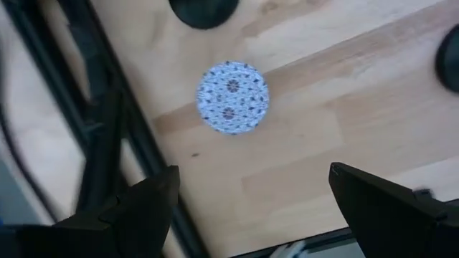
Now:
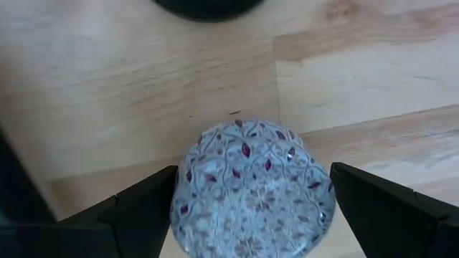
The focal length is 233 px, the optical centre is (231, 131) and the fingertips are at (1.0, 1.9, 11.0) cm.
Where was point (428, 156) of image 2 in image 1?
[351, 72]
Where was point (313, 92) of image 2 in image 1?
[267, 49]
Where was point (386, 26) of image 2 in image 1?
[294, 9]
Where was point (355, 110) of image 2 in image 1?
[293, 53]
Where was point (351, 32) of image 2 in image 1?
[278, 16]
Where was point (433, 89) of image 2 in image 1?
[335, 32]
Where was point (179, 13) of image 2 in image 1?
[199, 28]
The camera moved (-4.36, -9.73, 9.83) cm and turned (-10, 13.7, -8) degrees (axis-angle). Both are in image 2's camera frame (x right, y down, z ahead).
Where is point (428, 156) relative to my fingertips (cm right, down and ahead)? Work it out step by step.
Match in image 1: (351, 72)
Lens distortion: small
Without the rotation = (351, 72) rotated by (10, -13.7, 8) degrees = (301, 47)
Disparity in x = 301 - 428 = -127 px
Pixels from centre = 301 - 231 = 70 px
Depth = (focal length * move right - pixels from centre * move ahead) / disparity = (233 * (-4.36) - 70 * 9.83) / (-127) = (-1015.88 - 688.1) / (-127) = -1703.98 / (-127) = 13.4 cm
Right of the camera ~ 11.5 cm
Down from the camera ~ 1.5 cm
From the fingertips = (right, down, depth) - fingertips = (11.5, 1.5, 13.4) - (1.0, 1.9, 11.0) = (10.5, -0.4, 2.4) cm
Between the fingers? no
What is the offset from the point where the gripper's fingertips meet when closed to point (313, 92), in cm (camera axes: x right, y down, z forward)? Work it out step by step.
Match in image 1: (267, 49)
Lens distortion: small
Without the rotation = (267, 49) rotated by (10, -13.7, 8) degrees = (226, 4)
Disparity in y = 4 - 92 = -88 px
Pixels from centre = 4 - 131 = -127 px
Depth = (focal length * move down - pixels from centre * move ahead) / disparity = (233 * (-9.73) - (-127) * 9.83) / (-88) = (-2267.09 - (-1248.41)) / (-88) = -1018.68 / (-88) = 11.6 cm
Right of the camera = (x - centre x) * depth / focal length = (313 - 231) * 11.6 / 233 = 4.1 cm
Down from the camera = (y - centre y) * depth / focal length = (92 - 131) * 11.6 / 233 = -1.9 cm
From the fingertips = (right, down, depth) - fingertips = (4.1, -1.9, 11.6) - (1.0, 1.9, 11.0) = (3.1, -3.8, 0.6) cm
Between the fingers? no
